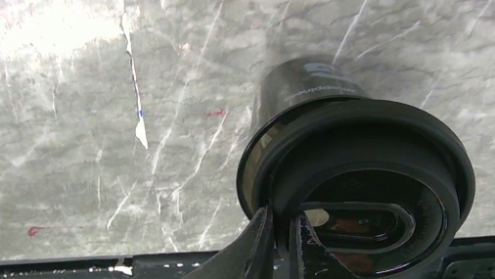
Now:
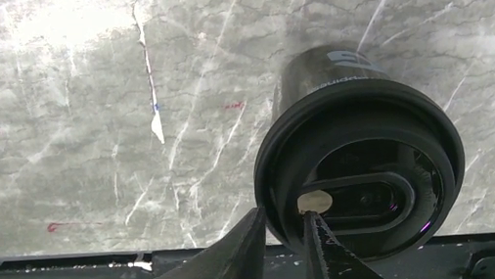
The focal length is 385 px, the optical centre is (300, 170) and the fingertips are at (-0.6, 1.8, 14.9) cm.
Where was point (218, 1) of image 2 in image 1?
[202, 15]
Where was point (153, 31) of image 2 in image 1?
[139, 41]
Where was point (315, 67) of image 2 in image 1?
[293, 77]
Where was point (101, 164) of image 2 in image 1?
[84, 169]
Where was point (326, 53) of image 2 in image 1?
[303, 65]
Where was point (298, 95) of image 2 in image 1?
[277, 104]
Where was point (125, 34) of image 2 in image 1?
[113, 44]
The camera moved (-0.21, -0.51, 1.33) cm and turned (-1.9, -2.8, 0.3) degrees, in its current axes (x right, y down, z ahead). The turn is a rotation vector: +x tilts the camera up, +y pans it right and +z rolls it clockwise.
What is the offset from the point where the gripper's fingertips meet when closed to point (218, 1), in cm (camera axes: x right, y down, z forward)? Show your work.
Same point in image 1: (202, 15)
Lens distortion: small
Without the rotation = (202, 15) rotated by (1.9, 2.8, -0.3) degrees = (220, 2)
Disparity in x = 220 − 218 = 2 px, too small to triangulate
Estimated depth ≈ 20.7 cm
Right of the camera = (x − centre x) × depth / focal length = (218 − 300) × 20.7 / 385 = -4.4 cm
Down from the camera = (y − centre y) × depth / focal length = (1 − 170) × 20.7 / 385 = -9.1 cm
Offset = (right, down, depth) − fingertips = (-4.4, -9.1, 20.7) − (-0.6, 1.8, 14.9) = (-3.8, -10.9, 5.8) cm
Between the fingers? no
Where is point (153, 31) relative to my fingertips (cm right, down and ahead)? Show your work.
Same point in image 1: (139, 41)
Lens distortion: small
Without the rotation = (139, 41) rotated by (1.9, 2.8, -0.3) degrees = (158, 30)
Disparity in x = 158 − 153 = 5 px, too small to triangulate
Estimated depth ≈ 21.2 cm
Right of the camera = (x − centre x) × depth / focal length = (153 − 300) × 21.2 / 385 = -8.1 cm
Down from the camera = (y − centre y) × depth / focal length = (31 − 170) × 21.2 / 385 = -7.7 cm
Offset = (right, down, depth) − fingertips = (-8.1, -7.7, 21.2) − (-0.6, 1.8, 14.9) = (-7.5, -9.5, 6.3) cm
Between the fingers? no
